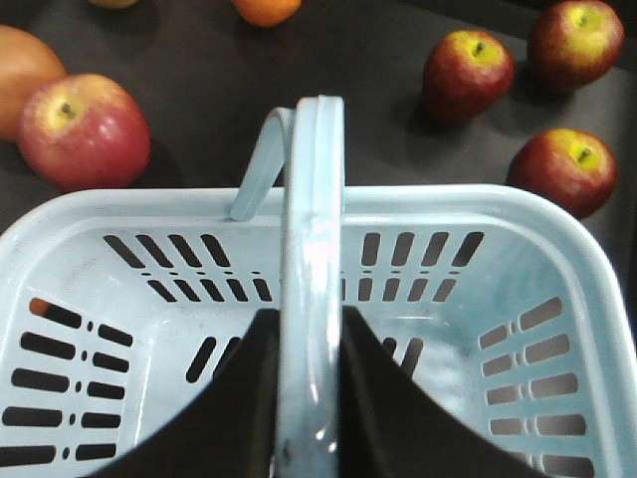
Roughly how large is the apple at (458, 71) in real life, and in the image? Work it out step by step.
Actual span: about 6.8 cm
Edges: (434, 47), (491, 104)
Apparent span = sqrt((491 - 434)^2 + (104 - 47)^2) = 81 px
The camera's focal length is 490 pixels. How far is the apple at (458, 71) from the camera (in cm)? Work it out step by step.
Distance from the camera = focal length * actual span / apparent span = 490 * 6.8 / 81 = 41.1 cm
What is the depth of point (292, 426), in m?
0.093
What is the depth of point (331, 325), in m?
0.102
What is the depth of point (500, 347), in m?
0.286
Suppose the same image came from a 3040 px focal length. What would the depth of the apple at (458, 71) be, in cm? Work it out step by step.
Distance from the camera = focal length * actual span / apparent span = 3040 * 6.8 / 81 = 255.2 cm
